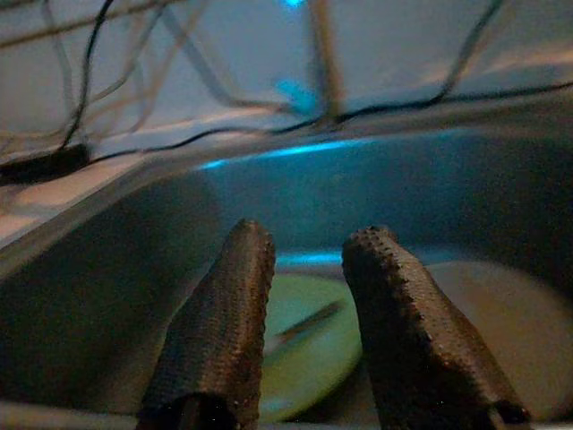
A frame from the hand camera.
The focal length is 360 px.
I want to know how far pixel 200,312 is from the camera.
6.5 centimeters

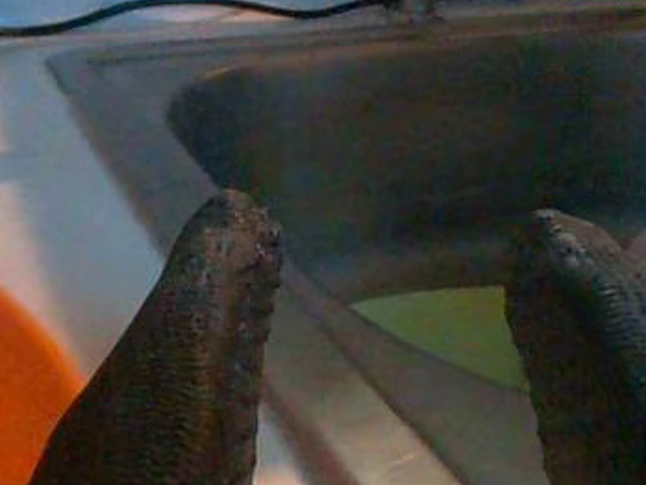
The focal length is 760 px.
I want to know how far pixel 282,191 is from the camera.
47.8 centimeters

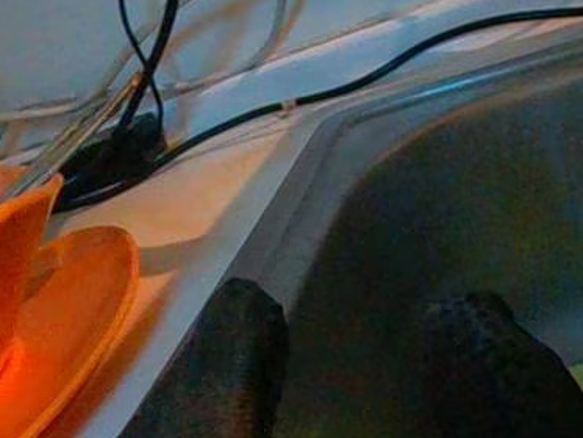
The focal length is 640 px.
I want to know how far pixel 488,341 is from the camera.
8.0 centimeters

